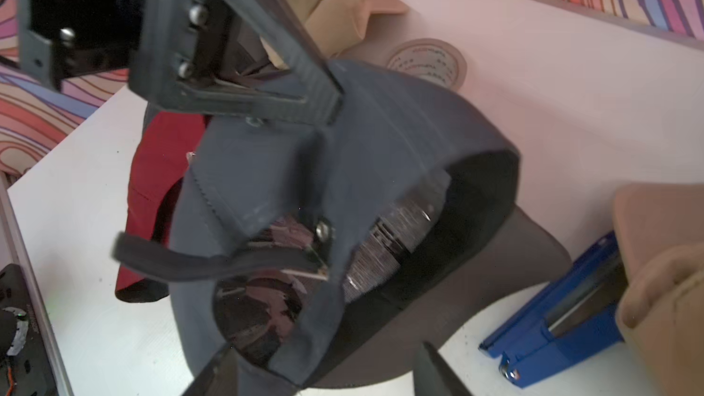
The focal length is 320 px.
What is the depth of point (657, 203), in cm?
26.6
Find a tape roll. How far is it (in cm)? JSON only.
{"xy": [427, 59], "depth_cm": 39.5}
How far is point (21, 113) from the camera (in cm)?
52.8
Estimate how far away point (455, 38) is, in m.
0.44
